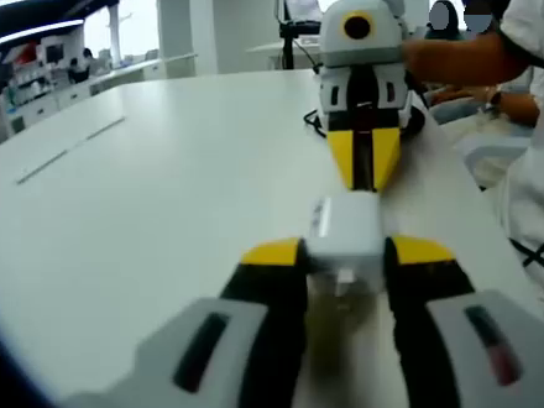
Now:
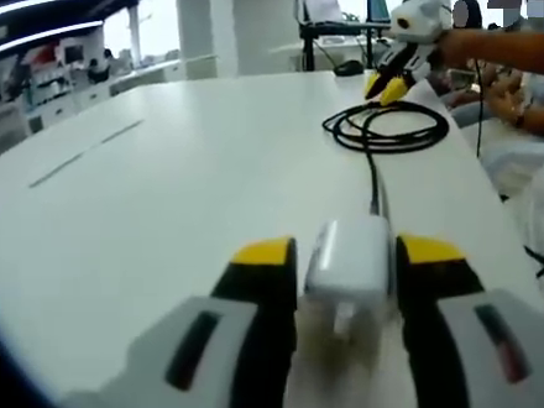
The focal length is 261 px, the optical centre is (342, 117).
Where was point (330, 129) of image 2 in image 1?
[311, 122]
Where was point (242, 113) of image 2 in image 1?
[226, 110]
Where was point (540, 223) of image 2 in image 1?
[514, 213]
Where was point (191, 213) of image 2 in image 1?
[181, 206]
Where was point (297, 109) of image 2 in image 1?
[279, 107]
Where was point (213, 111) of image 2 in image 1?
[196, 109]
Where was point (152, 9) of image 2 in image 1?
[132, 8]
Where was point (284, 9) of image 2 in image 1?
[265, 8]
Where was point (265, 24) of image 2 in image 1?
[244, 23]
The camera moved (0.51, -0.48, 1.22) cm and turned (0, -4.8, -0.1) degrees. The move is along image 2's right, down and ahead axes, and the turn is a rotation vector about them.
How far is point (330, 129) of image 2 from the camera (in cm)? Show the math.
In image 1: (311, 122)
Lens distortion: small
Without the rotation = (311, 122) rotated by (0, 4.8, 0.1) degrees = (333, 122)
Disparity in y = 122 − 129 = -7 px, too small to triangulate
Depth by eye ≈ 32.6 cm
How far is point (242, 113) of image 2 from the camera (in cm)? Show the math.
In image 1: (226, 110)
Lens distortion: too large to triangulate
Depth by eye ≈ 43.0 cm
